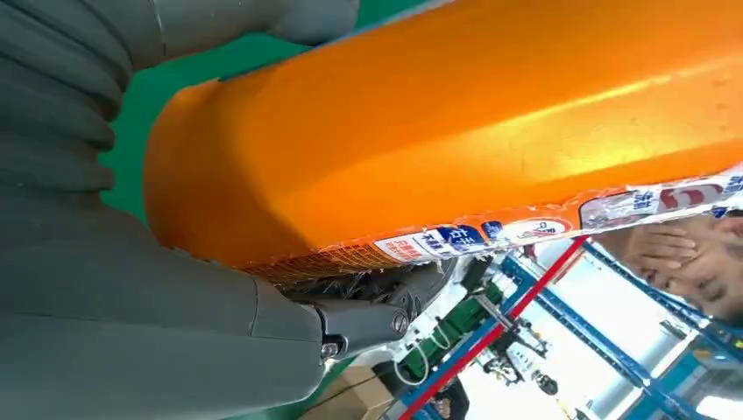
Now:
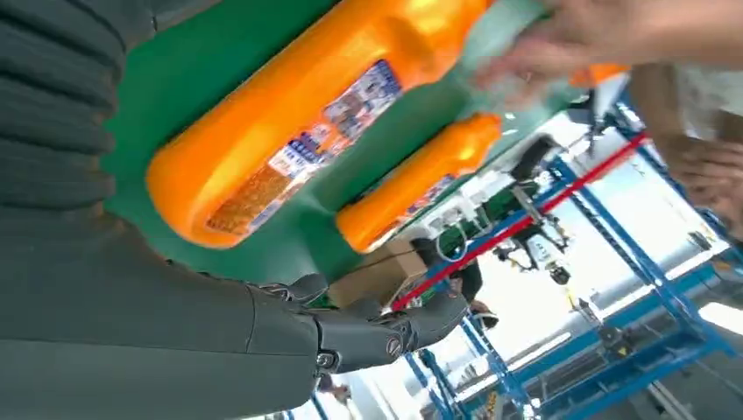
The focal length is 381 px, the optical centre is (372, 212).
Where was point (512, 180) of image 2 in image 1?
[465, 290]
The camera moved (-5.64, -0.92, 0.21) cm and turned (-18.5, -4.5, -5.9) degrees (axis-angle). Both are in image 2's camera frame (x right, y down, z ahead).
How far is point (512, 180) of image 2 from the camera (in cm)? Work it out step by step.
Match in image 1: (465, 290)
Lens distortion: small
Corrected for the turn = (465, 290) rotated by (18.5, 4.5, 5.9) degrees = (493, 177)
Parallax in x = 493 - 512 = -19 px
Pixels from centre = 493 - 372 = 121 px
Depth = (focal length * move right - pixels from centre * move ahead) / parallax = (381 * (-5.64) - 121 * 0.21) / (-19) = (-2148.84 - 25.41) / (-19) = -2174.25 / (-19) = 114.4 cm
